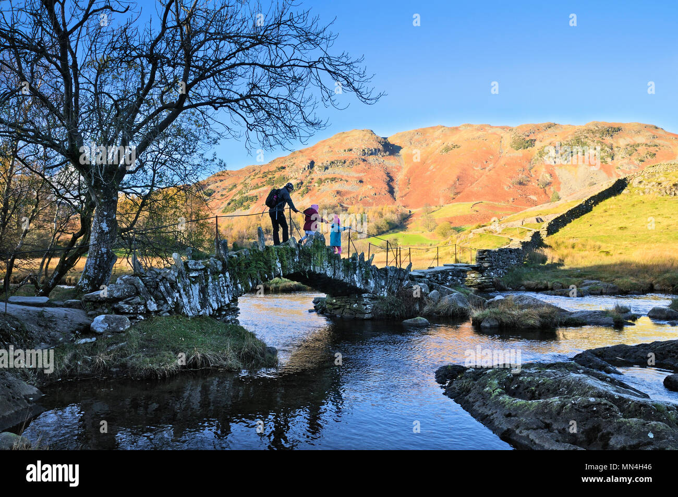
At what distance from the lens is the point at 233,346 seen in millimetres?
11953

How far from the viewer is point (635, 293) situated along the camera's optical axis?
26953 millimetres

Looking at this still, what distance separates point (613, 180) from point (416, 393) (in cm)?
5728

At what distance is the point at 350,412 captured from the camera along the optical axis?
8.70 m

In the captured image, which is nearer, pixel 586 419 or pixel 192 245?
pixel 586 419

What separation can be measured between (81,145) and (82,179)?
9.03 feet

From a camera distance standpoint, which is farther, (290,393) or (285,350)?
(285,350)

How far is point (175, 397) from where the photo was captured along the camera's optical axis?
9133 millimetres

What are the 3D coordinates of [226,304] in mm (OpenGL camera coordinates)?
(-3434, -1705, -14141)

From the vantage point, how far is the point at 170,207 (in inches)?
653

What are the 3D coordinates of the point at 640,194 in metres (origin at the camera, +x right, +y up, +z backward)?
(34.53, 6.21, -52.97)

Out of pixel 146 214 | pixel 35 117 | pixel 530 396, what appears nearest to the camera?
pixel 530 396

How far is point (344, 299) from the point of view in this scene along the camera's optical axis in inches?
873

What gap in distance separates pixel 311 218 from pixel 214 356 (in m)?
7.70

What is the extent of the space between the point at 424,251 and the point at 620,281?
26.1 metres

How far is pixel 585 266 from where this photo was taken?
3494cm

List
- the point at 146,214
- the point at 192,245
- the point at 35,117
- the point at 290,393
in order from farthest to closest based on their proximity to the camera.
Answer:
the point at 146,214
the point at 192,245
the point at 35,117
the point at 290,393

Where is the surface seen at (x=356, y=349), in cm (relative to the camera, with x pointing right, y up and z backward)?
(56, -322, -1482)

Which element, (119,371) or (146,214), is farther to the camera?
(146,214)

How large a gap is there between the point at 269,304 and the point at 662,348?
17.9m

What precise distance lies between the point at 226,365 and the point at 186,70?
297 inches

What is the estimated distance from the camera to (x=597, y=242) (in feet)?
135

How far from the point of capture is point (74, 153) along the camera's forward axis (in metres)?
11.4
